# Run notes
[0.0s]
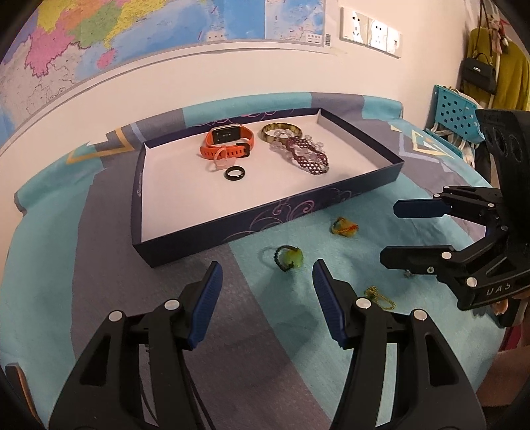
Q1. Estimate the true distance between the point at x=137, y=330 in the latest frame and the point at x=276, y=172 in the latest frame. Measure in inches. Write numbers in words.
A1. eight inches

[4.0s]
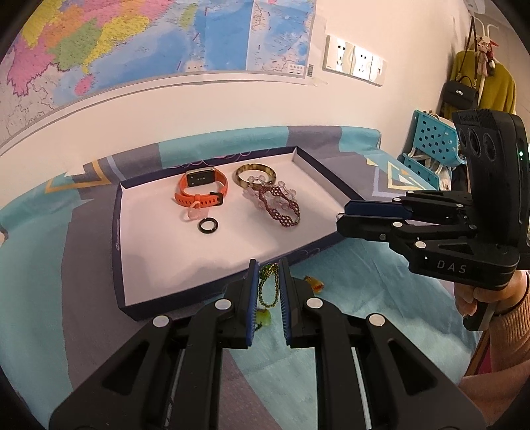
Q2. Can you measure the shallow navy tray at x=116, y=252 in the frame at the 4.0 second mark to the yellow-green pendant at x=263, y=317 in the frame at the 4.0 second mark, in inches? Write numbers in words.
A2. six inches

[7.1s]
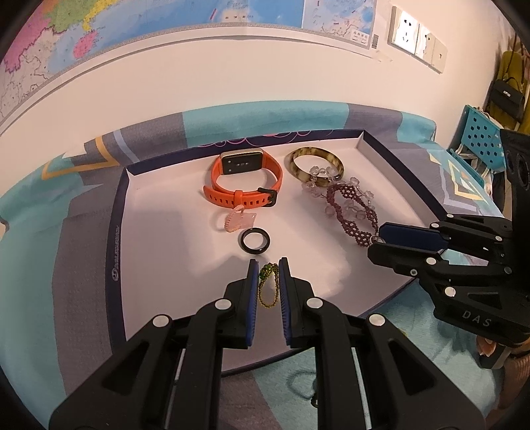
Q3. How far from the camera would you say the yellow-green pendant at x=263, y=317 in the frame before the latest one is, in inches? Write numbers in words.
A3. six inches

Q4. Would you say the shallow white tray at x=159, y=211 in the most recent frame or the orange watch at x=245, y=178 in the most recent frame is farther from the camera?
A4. the orange watch

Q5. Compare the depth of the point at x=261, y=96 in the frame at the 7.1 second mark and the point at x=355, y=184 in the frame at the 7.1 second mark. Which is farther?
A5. the point at x=261, y=96 in the frame at the 7.1 second mark

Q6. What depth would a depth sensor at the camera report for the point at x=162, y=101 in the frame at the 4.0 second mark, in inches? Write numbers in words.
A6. ten inches

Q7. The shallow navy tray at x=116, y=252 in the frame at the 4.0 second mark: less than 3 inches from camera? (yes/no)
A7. no

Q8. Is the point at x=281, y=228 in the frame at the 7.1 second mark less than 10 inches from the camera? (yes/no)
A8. yes

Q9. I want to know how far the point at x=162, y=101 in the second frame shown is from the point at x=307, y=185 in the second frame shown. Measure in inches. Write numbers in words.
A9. eleven inches

